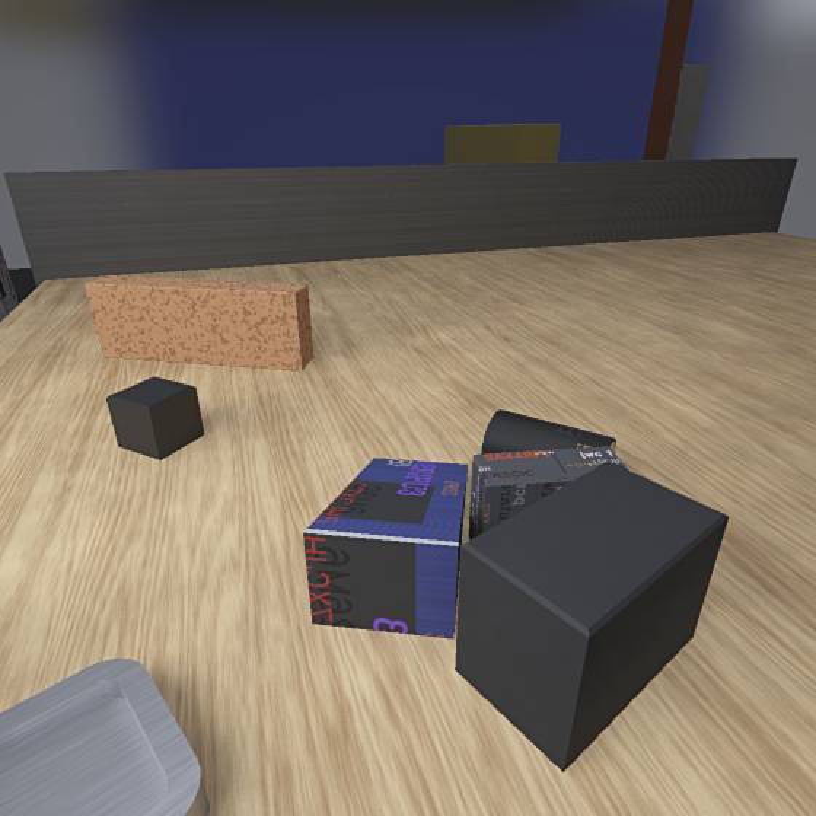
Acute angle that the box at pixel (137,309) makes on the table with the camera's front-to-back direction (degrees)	80
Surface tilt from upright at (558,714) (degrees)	0
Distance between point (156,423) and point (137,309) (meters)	0.174
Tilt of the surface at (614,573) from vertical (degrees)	90
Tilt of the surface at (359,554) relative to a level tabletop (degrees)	90
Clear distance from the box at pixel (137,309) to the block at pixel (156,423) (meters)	0.101
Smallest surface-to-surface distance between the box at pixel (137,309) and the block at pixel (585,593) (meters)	0.275
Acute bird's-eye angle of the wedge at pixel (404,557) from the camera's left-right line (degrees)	82
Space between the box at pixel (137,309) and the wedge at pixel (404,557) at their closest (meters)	0.145
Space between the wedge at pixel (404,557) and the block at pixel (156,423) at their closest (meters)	0.108
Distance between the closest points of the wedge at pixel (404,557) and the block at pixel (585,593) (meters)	0.011
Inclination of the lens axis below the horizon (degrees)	26
